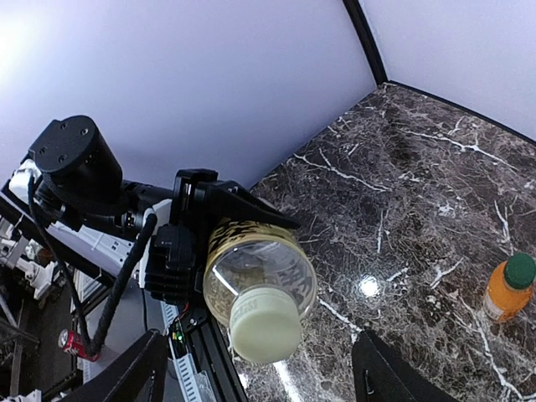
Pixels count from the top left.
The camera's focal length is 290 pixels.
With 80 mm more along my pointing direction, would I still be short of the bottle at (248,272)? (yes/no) no
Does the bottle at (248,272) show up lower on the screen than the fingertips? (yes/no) no
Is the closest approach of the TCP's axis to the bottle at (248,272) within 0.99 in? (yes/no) yes
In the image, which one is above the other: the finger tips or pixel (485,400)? the finger tips
